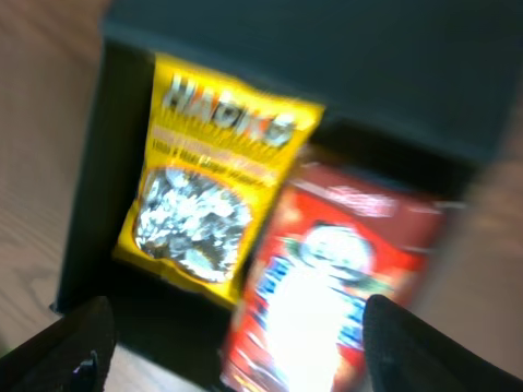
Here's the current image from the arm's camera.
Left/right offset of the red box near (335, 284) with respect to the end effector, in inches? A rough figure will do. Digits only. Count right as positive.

+2

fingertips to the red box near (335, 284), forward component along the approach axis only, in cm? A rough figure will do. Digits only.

7

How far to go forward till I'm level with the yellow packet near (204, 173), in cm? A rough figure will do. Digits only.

15

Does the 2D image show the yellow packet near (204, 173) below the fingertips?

no

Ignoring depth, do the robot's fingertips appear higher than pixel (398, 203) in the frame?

no

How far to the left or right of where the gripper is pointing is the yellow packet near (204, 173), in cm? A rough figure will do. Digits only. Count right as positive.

-2

